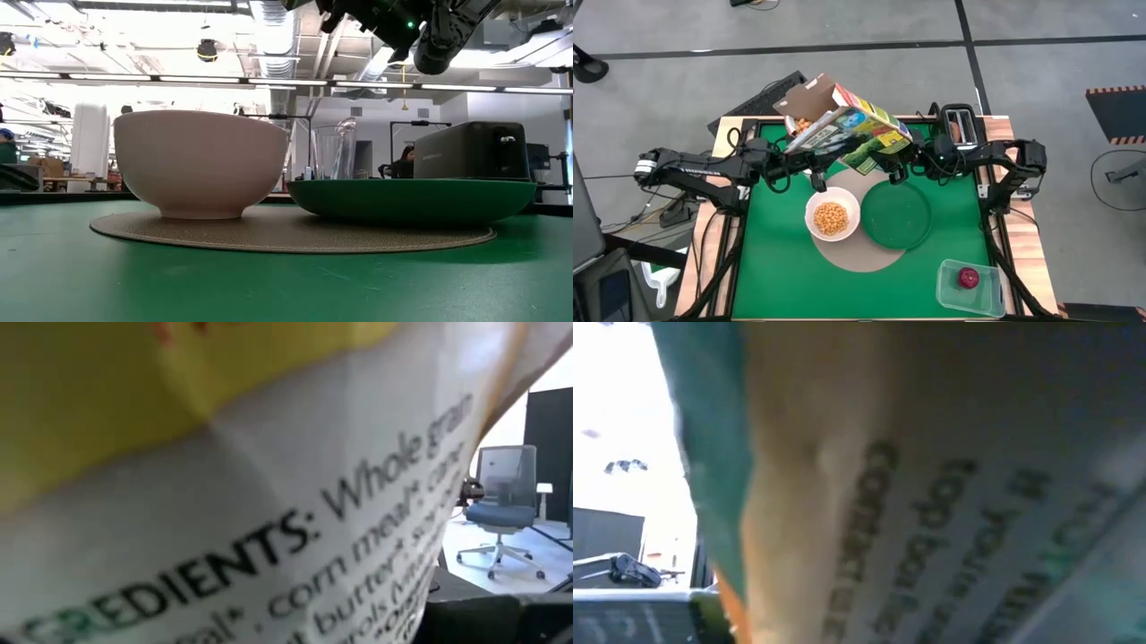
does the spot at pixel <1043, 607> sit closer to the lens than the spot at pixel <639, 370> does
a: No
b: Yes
b
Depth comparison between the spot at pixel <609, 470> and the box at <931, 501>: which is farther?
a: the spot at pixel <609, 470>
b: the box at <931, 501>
a
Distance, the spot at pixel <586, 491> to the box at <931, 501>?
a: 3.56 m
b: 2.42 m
a
